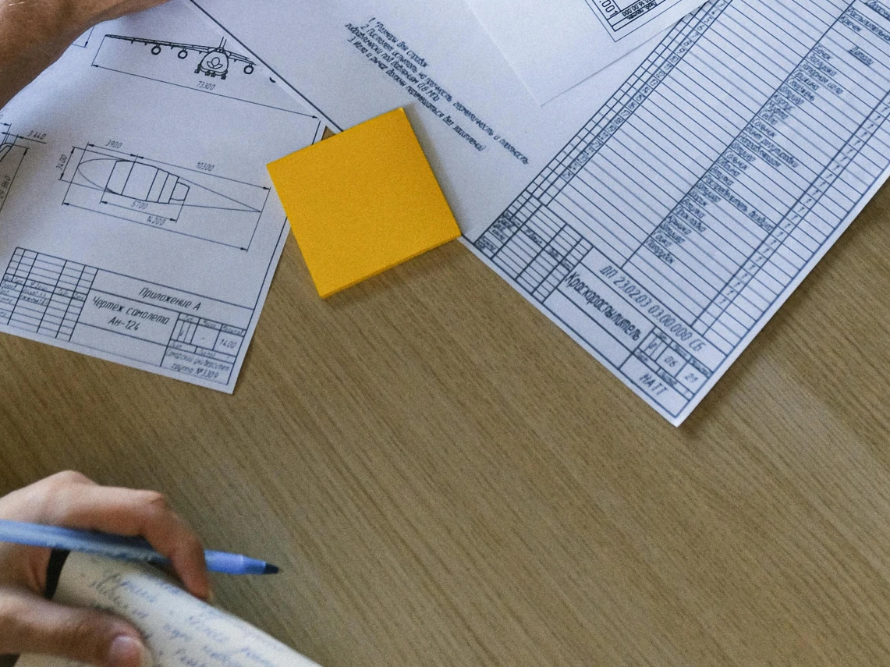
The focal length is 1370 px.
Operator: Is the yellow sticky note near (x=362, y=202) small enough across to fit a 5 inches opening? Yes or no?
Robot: yes
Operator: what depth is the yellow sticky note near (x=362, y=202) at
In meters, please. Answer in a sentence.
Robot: The camera is separated from the yellow sticky note near (x=362, y=202) by 0.646 meters.
